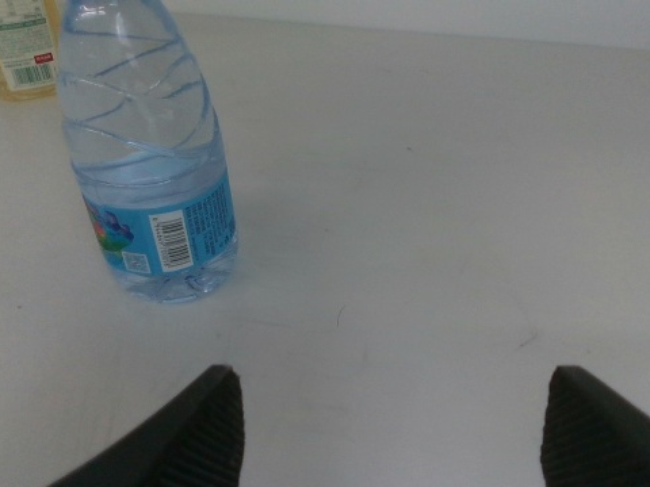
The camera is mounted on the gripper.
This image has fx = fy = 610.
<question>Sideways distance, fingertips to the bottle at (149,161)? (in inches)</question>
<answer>Left 3.7 in</answer>
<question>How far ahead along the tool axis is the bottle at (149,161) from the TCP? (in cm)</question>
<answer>14.2 cm</answer>
